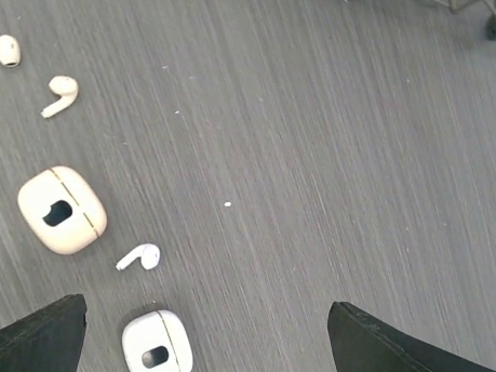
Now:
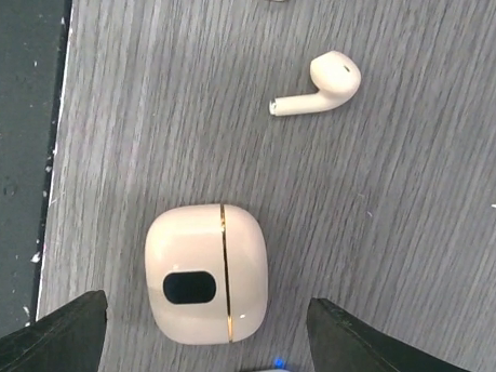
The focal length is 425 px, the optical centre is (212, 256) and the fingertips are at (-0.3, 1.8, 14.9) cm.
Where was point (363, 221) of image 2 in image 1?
[124, 148]
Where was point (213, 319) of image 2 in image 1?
[80, 225]
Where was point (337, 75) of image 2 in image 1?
[65, 85]
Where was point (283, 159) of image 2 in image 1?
[65, 137]
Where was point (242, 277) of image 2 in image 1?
[83, 195]
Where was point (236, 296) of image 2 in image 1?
[85, 206]
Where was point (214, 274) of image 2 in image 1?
[66, 199]
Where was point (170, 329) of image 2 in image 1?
[60, 244]
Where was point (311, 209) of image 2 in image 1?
[95, 155]
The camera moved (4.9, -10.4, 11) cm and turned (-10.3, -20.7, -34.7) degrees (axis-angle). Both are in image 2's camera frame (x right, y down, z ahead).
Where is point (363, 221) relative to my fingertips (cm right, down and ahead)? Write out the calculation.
Match in image 1: (124, 148)
Lens distortion: small
Without the rotation = (124, 148) rotated by (10.3, 20.7, 34.7) degrees = (379, 76)
Shift in y = 76 - 221 = -145 px
Pixels from centre = 76 - 256 = -180 px
Depth = (focal length * move down - pixels from centre * move ahead) / shift = (425 * (-10.4) - (-180) * 11) / (-145) = (-4420 - (-1980)) / (-145) = -2440 / (-145) = 16.8 cm
Right of the camera = (x - centre x) * depth / focal length = (363 - 212) * 16.8 / 425 = 6.0 cm
Down from the camera = (y - centre y) * depth / focal length = (221 - 256) * 16.8 / 425 = -1.4 cm
From the fingertips = (right, down, depth) - fingertips = (6.0, -1.4, 16.8) - (-0.3, 1.8, 14.9) = (6.3, -3.2, 1.9) cm
If I closed now, would that point be between the fingertips? no
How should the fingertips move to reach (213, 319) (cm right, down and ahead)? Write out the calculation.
Match in image 1: (80, 225)
Lens distortion: small
Without the rotation = (80, 225) rotated by (10.3, 20.7, 34.7) degrees = (291, 127)
Shift in y = 127 - 319 = -192 px
Pixels from centre = 127 - 256 = -129 px
Depth = (focal length * move down - pixels from centre * move ahead) / shift = (425 * (-10.4) - (-129) * 11) / (-192) = (-4420 - (-1419)) / (-192) = -3001 / (-192) = 15.6 cm
Right of the camera = (x - centre x) * depth / focal length = (213 - 212) * 15.6 / 425 = 0.0 cm
Down from the camera = (y - centre y) * depth / focal length = (319 - 256) * 15.6 / 425 = 2.3 cm
From the fingertips = (right, down, depth) - fingertips = (0.0, 2.3, 15.6) - (-0.3, 1.8, 14.9) = (0.3, 0.5, 0.7) cm
If I closed now, would that point be between the fingertips? yes
